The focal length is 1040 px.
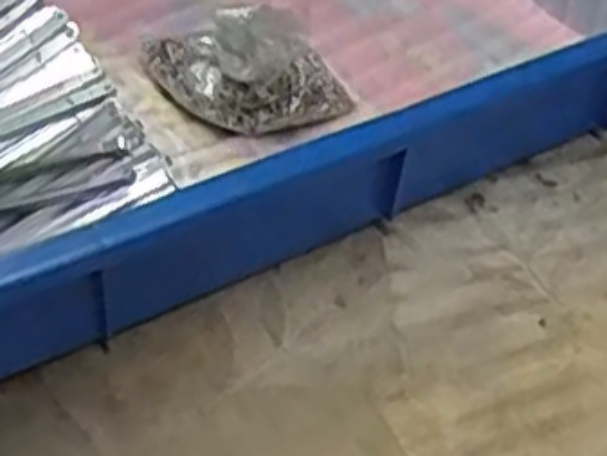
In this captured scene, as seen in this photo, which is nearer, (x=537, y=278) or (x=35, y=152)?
(x=35, y=152)

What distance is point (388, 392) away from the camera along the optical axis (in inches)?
17.21

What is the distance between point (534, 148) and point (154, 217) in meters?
0.226

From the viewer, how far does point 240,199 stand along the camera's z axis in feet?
1.351

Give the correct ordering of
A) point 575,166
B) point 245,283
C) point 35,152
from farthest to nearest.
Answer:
1. point 575,166
2. point 245,283
3. point 35,152

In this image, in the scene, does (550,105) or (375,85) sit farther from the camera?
(375,85)

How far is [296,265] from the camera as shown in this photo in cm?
48.3

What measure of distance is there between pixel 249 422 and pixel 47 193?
4.79 inches

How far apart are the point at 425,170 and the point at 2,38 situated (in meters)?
0.198

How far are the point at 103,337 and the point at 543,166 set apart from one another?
246 millimetres

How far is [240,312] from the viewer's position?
46.0cm

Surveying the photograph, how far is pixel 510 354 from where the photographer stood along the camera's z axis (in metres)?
0.458

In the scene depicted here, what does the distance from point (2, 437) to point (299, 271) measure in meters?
0.151

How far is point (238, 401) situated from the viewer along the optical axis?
0.429 metres

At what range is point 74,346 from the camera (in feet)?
1.416

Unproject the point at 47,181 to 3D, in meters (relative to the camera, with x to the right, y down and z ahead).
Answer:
(-0.100, -0.018, 0.406)

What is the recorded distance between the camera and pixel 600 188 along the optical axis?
537mm

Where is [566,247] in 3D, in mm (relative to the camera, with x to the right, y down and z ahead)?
(127, 10, 504)

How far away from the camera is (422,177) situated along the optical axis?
0.486 meters

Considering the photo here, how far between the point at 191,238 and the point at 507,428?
0.151m

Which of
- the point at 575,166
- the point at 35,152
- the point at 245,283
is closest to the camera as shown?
the point at 35,152

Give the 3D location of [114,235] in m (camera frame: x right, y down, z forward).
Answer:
(-0.071, 0.003, 0.389)
